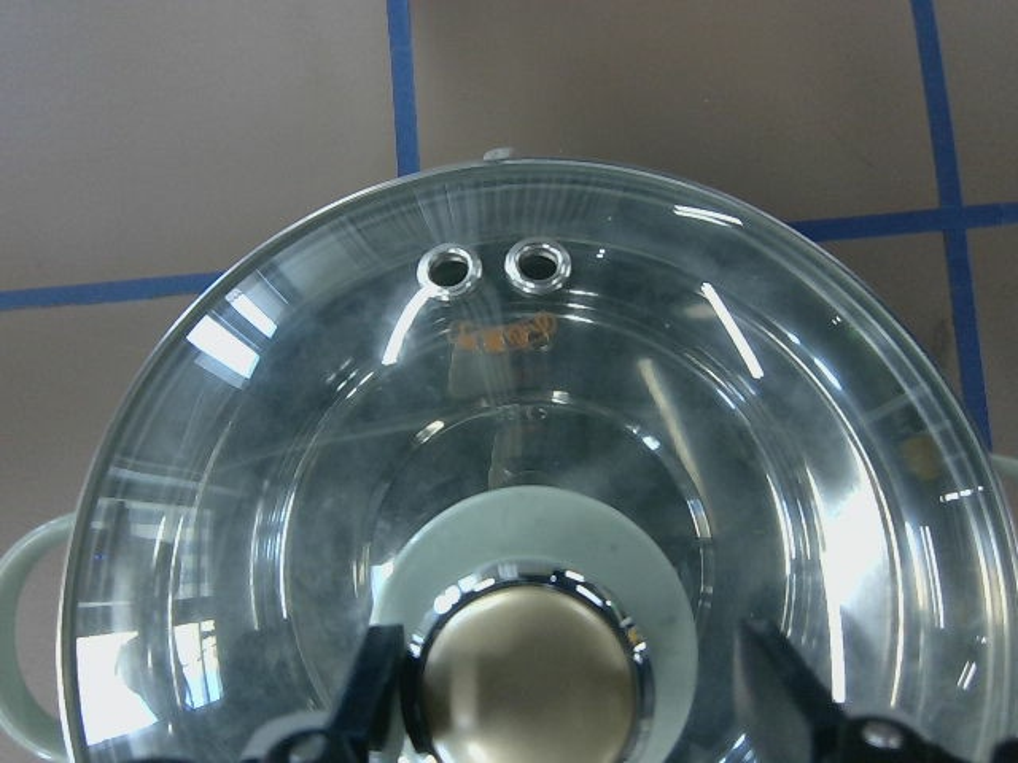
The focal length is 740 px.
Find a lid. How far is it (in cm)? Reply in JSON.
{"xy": [684, 398], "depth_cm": 19.6}
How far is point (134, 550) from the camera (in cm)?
19.3
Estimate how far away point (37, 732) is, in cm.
20.0
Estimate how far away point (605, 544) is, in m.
0.155
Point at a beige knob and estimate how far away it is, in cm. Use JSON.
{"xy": [528, 679], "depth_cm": 13.4}
